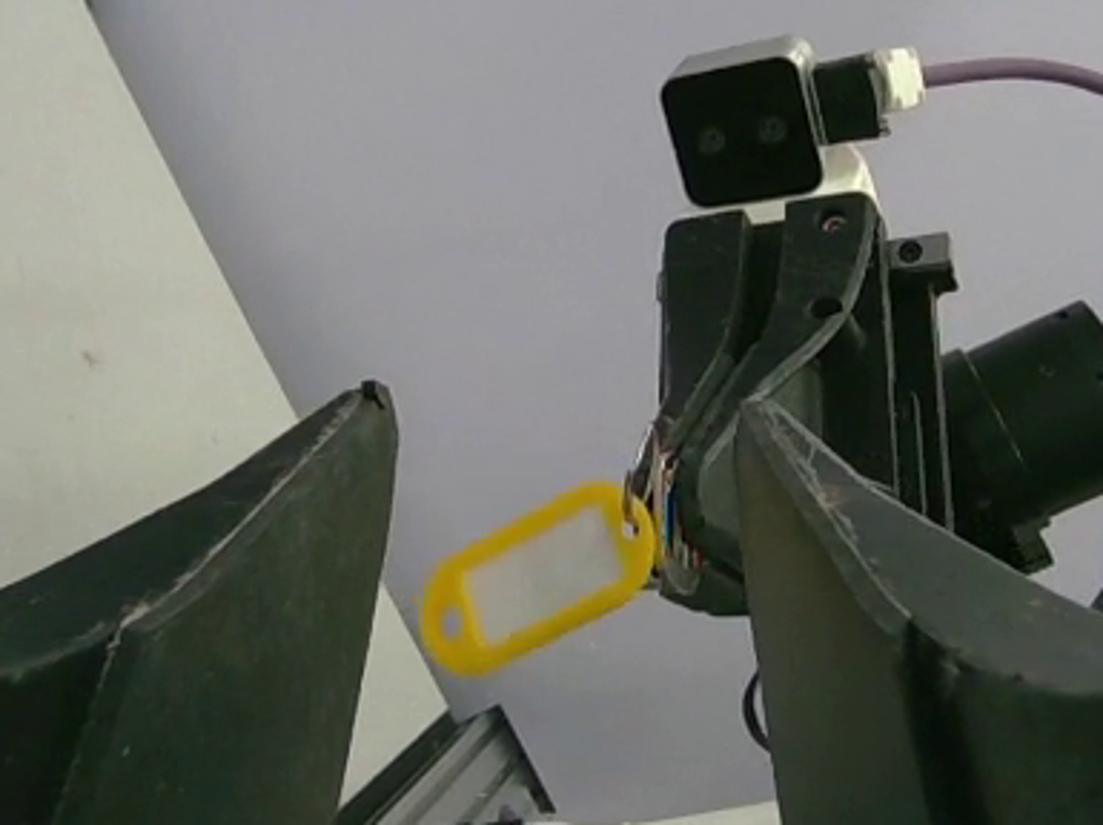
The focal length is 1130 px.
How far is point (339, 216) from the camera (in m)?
0.904
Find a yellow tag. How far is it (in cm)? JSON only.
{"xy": [565, 562], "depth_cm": 18.8}
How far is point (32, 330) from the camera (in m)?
0.663
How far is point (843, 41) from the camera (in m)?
0.793
